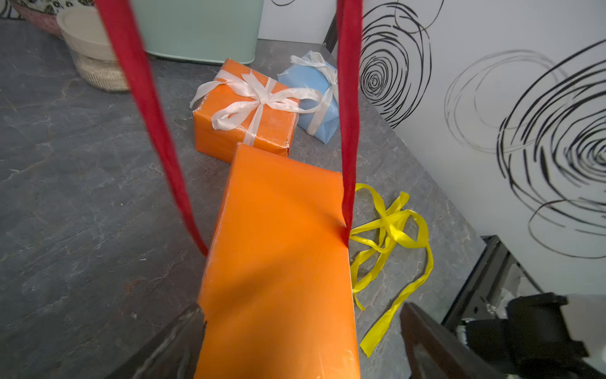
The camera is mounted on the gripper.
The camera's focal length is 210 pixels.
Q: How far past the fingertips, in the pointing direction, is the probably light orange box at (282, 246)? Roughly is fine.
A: About 7 cm along the axis.
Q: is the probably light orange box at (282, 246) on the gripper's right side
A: no
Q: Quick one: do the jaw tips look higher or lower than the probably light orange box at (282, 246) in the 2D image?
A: In the 2D image, the jaw tips appear lower than the probably light orange box at (282, 246).
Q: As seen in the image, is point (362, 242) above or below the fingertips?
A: In the image, point (362, 242) is above the fingertips.
